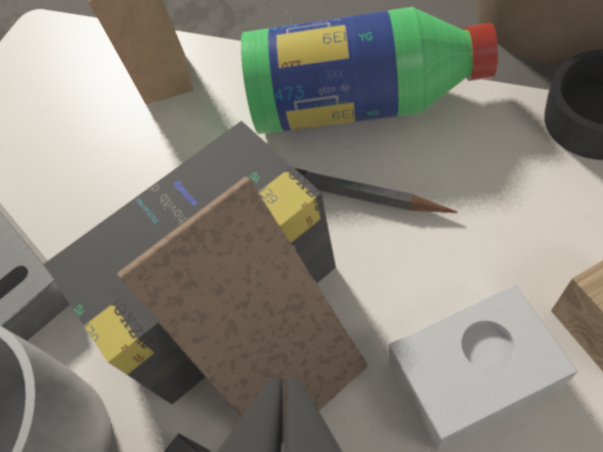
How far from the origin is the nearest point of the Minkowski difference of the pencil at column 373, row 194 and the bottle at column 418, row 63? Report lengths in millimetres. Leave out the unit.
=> 23
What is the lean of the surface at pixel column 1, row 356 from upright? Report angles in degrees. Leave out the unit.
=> 2
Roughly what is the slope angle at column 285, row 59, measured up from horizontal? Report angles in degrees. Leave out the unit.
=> 25
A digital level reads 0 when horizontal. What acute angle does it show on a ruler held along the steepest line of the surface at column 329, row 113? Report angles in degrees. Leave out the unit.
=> 87
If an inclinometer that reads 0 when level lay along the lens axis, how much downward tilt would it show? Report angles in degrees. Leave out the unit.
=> 59
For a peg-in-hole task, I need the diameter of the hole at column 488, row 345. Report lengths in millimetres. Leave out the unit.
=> 22
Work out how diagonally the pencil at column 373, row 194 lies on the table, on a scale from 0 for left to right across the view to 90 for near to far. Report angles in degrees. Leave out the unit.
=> 20
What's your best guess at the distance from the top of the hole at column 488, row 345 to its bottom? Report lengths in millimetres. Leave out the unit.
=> 5
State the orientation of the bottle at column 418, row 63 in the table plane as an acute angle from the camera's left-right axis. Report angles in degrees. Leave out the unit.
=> 3
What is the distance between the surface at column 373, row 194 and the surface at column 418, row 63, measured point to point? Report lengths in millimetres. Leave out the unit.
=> 72
